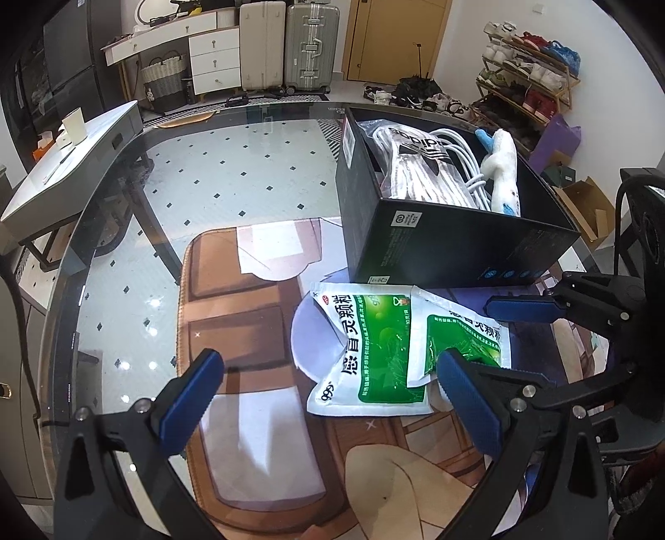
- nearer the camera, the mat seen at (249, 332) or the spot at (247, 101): mat seen at (249, 332)
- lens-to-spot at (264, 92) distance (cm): 141
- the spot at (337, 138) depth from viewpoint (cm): 109
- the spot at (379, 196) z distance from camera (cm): 10
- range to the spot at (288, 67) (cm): 129
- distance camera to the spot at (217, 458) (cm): 10
